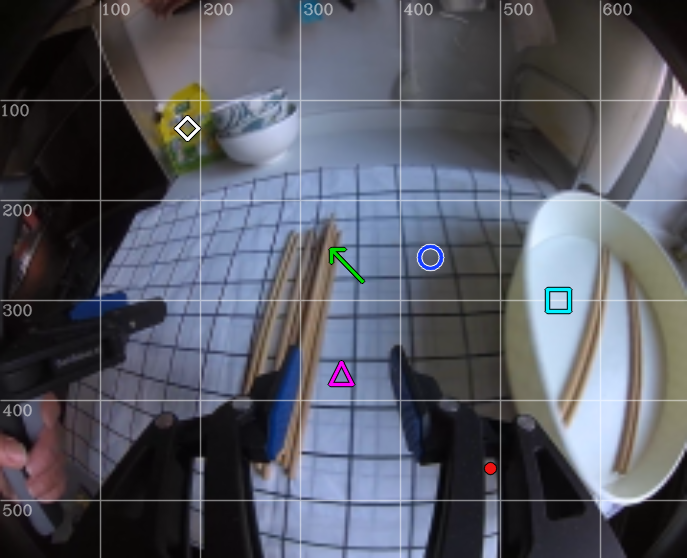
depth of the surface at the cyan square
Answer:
17.9 cm
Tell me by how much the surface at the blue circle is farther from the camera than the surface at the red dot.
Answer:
10.4 cm
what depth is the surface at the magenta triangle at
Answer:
20.3 cm
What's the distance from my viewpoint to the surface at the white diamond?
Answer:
36.9 cm
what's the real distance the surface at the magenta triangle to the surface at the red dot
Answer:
14.4 cm
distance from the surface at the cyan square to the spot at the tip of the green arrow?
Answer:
22.7 cm
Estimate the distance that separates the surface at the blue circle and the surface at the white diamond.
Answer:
49.3 cm
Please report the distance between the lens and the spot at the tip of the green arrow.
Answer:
26.3 cm
